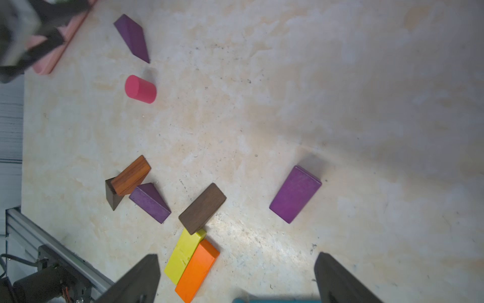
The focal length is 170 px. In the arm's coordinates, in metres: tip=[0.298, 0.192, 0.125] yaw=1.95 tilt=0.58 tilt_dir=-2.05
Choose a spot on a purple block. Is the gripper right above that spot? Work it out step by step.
Purple block: pixel (295, 194)
Where the gripper would land: (276, 205)
Offset right in the image ~ 0.021 m
Offset up in the image ~ 0.015 m
Image right, in the arm's axes = (cos(yaw), sin(yaw)) = (cos(1.95), sin(1.95)) = (-0.370, 0.929)
Image up, in the arm's axes = (-sin(yaw), cos(yaw)) = (-0.929, -0.370)
Move = offset right * image right + offset up * image up = 0.021 * (-0.370, 0.929) + 0.015 * (-0.929, -0.370) = (-0.022, 0.014) m
Target = tip + move = (0.298, 0.192) + (-0.022, 0.014) = (0.276, 0.206) m
Length of the move = sqrt((-0.022)**2 + 0.014**2) = 0.026 m
Lined up (within 0.02 m)? 0.026 >= 0.02, so no
